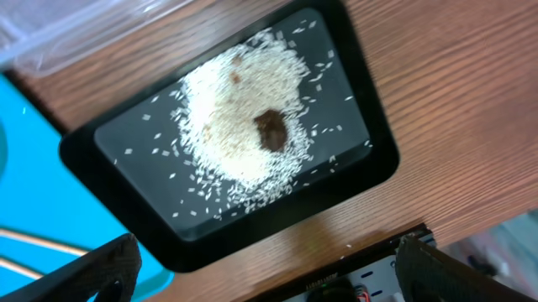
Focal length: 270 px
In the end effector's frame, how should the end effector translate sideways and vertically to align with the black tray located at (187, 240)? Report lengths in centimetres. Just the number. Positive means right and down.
-9.6, 16.4
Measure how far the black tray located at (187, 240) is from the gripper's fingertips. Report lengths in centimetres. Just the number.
26.3
